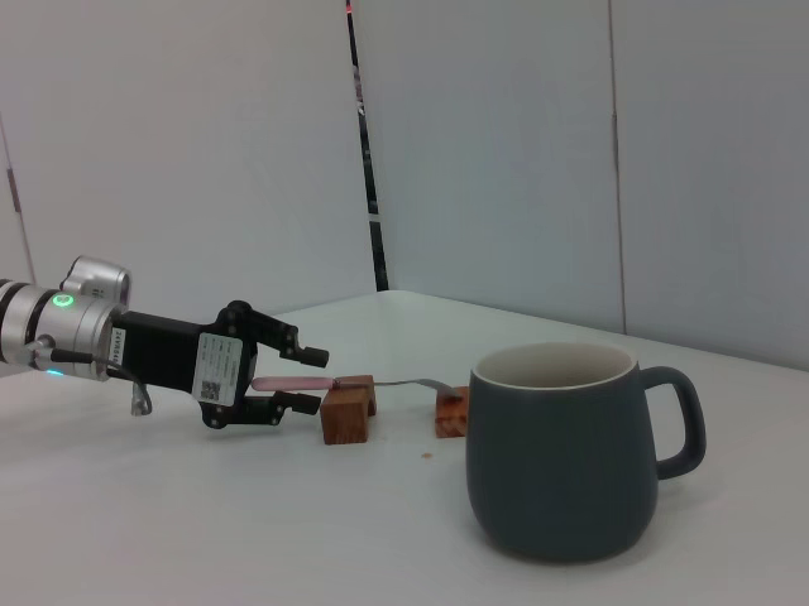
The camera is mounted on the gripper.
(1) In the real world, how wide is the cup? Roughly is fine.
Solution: 0.13 metres
